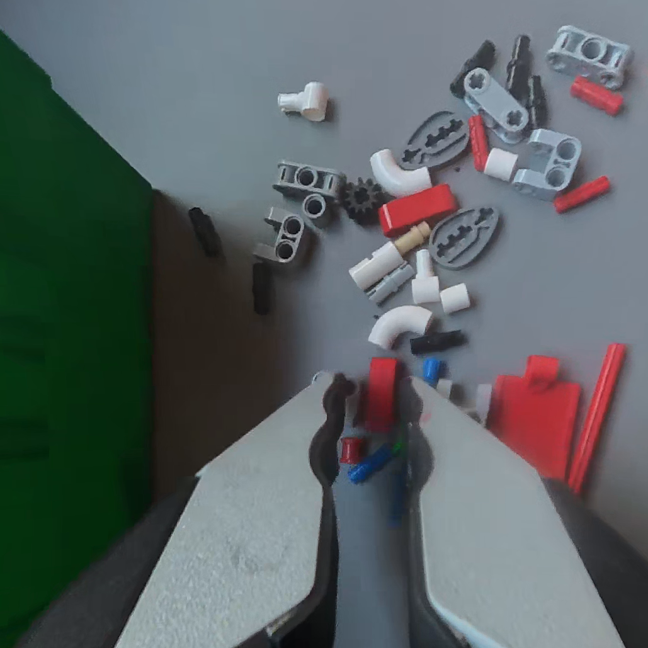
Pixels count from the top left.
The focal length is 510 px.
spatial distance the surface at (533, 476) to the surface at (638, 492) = 7 cm.
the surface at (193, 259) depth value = 19 cm.
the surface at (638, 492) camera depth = 13 cm.
